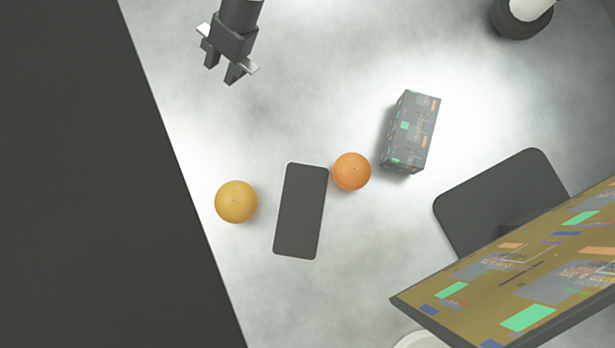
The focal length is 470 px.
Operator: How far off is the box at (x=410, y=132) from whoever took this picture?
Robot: The box at (x=410, y=132) lies at roughly 29.0 in from the camera.
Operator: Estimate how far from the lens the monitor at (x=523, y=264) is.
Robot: From where the picture was taken, the monitor at (x=523, y=264) is about 18.7 in away.
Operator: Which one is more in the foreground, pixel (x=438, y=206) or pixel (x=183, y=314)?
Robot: For pixel (x=438, y=206) versus pixel (x=183, y=314), closer to the camera is pixel (x=438, y=206).
